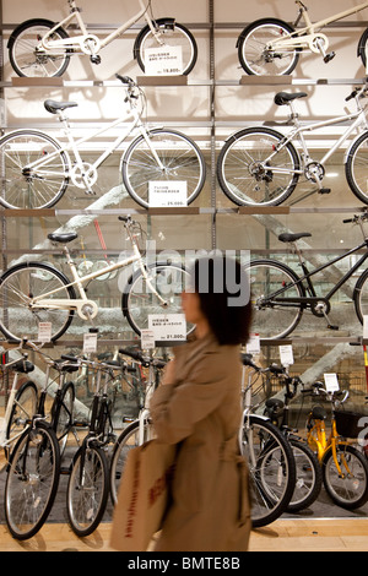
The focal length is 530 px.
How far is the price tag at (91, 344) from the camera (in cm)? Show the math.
Edges: (89, 332), (89, 354)
Physical size ≈ 15.5 cm
Size in pixels = 354 - 332 = 22 px
Distance = focal length · physical size / size in pixels = 530 · 15.5 / 22 = 373.4 cm
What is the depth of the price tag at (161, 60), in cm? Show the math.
Edges: (144, 60), (183, 60)
Physical size ≈ 30.1 cm
Size in pixels = 183 - 144 = 39 px
Distance = focal length · physical size / size in pixels = 530 · 30.1 / 39 = 409.1 cm
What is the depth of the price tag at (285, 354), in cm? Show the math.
Edges: (285, 344), (287, 367)
Physical size ≈ 16.9 cm
Size in pixels = √((287 - 285)² + (367 - 344)²) = 23 px
Distance = focal length · physical size / size in pixels = 530 · 16.9 / 23 = 389.4 cm
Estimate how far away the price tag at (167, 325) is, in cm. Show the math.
Edges: (147, 327), (186, 327)
Physical size ≈ 29.5 cm
Size in pixels = 186 - 147 = 39 px
Distance = focal length · physical size / size in pixels = 530 · 29.5 / 39 = 400.9 cm
